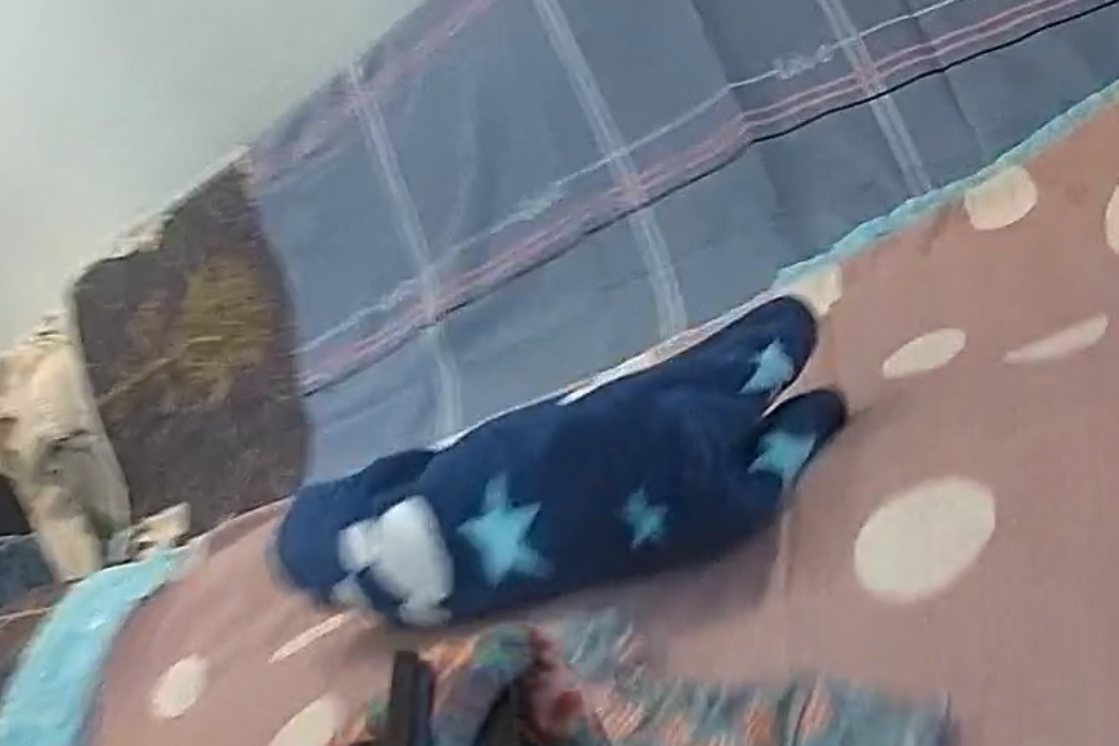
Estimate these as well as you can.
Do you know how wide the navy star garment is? approximately 4.1 inches
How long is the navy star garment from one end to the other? approximately 14.1 inches
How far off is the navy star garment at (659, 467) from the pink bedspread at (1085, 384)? approximately 8.5 inches
